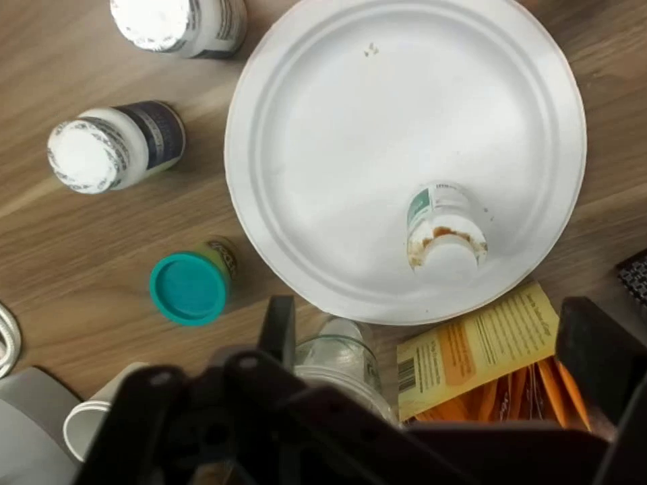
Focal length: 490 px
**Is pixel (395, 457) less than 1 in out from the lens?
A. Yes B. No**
B

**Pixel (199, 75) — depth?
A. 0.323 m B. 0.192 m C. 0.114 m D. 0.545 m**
A

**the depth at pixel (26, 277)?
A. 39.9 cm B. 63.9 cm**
A

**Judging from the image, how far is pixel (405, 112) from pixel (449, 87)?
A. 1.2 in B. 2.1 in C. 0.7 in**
A

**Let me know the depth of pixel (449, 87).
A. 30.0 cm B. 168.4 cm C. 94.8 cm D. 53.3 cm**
A

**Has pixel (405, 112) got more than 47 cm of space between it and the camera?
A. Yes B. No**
B

